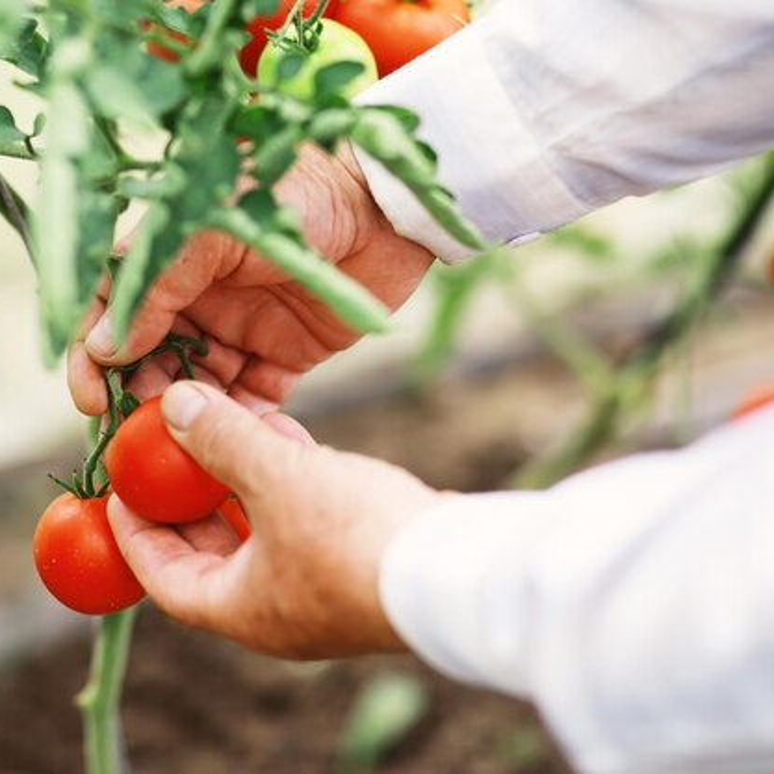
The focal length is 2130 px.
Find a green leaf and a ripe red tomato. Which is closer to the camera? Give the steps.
Green leaf: pixel (60, 199), depth ≈ 81.0 cm
Ripe red tomato: pixel (158, 470), depth ≈ 104.8 cm
Comparison: 81.0 < 104.8
Closer: green leaf
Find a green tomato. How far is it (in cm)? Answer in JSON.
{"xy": [320, 60], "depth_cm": 104.4}
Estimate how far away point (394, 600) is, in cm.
99.7
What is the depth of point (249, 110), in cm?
88.6
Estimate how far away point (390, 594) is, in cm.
99.8
